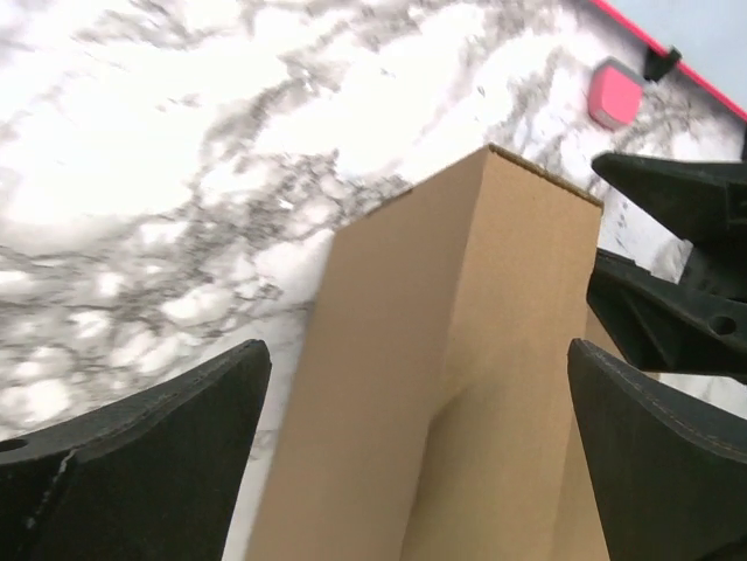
Would a 9 cm slot accommodate the pink eraser at (616, 81) widthwise? Yes or no? Answer: Yes.
Depth-wise, which is further back, the cardboard at (431, 468) or the pink eraser at (616, 81)? Answer: pink eraser
I'd like to know the distance between the cardboard at (431, 468) and the pink eraser at (616, 81). In centimeters, please. Answer: 40.0
